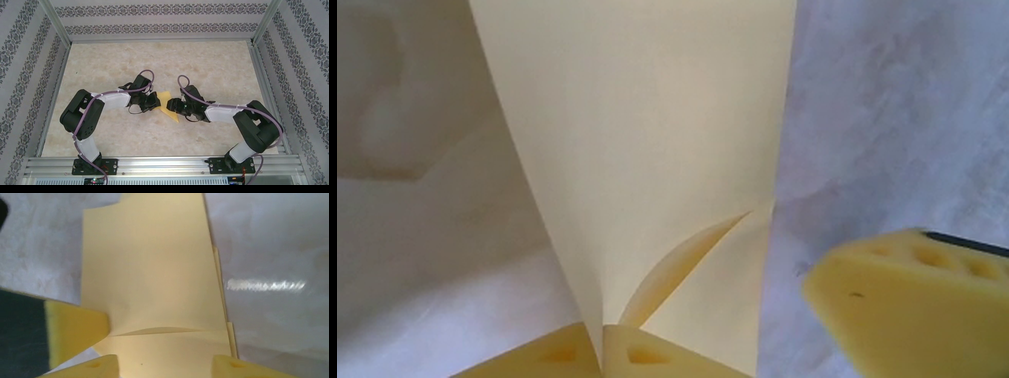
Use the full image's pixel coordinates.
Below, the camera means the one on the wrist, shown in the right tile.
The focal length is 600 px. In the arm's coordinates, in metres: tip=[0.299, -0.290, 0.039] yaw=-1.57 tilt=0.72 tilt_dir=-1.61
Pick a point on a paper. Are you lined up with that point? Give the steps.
Paper: at (638, 39)
Spot straight below the gripper: (519, 278)
Error right in the image ≈ 0.028 m
Error up in the image ≈ 0.039 m
Image right, in the arm's axes = (cos(yaw), sin(yaw)) = (cos(-1.57), sin(-1.57)) = (0.001, -1.000)
Image up, in the arm's axes = (-sin(yaw), cos(yaw)) = (1.000, 0.001)
Move = error right × image right + error up × image up = 0.028 × (0.001, -1.000) + 0.039 × (1.000, 0.001) = (0.039, -0.028) m
Goal = tip + move = (0.299, -0.290) + (0.039, -0.028) = (0.338, -0.318) m
Distance to move = √(0.039² + (-0.028)²) = 0.048 m
Lined up (within 0.02 m)? 0.048 ≥ 0.02, so no
